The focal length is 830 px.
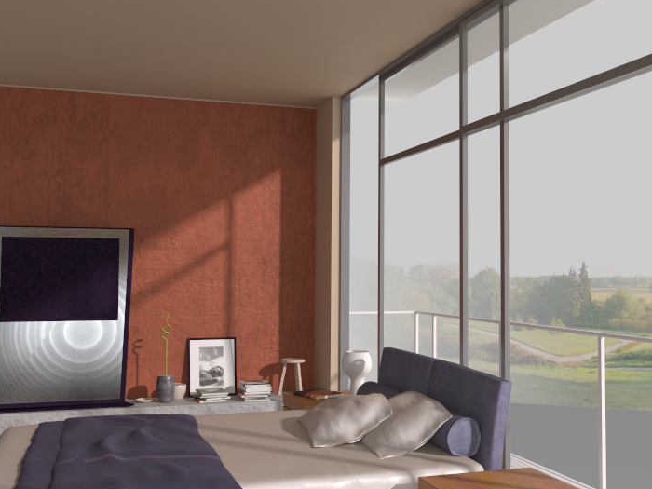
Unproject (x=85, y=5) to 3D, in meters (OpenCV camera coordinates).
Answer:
(-1.53, -1.53, 5.36)

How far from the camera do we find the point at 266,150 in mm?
8371

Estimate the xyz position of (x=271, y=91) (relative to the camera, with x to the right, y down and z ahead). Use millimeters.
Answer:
(-511, -1440, 7809)

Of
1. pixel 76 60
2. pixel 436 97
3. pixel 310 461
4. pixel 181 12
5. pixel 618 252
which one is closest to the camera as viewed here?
pixel 310 461

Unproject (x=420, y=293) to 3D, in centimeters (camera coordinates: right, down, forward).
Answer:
(289, 151, 2512)

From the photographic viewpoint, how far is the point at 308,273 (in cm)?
845

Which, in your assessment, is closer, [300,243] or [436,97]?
[300,243]

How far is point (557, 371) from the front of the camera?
2340cm

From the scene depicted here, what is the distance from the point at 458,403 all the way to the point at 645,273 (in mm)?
19945

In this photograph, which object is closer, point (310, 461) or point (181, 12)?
point (310, 461)

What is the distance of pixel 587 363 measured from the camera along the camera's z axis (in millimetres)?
23072

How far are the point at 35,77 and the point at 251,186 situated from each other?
220cm

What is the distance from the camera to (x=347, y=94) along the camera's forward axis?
778cm

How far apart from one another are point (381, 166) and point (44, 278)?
309cm

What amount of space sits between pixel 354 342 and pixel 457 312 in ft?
11.4

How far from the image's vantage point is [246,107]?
328 inches

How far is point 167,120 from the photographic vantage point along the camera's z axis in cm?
811

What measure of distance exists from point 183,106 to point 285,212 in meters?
1.44

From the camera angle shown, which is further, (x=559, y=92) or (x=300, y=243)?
(x=300, y=243)

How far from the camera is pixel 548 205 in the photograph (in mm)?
23653

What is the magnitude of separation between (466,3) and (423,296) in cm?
2031

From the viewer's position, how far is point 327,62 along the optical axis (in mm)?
6688

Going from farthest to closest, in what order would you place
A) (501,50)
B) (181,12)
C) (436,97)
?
(436,97) > (181,12) > (501,50)
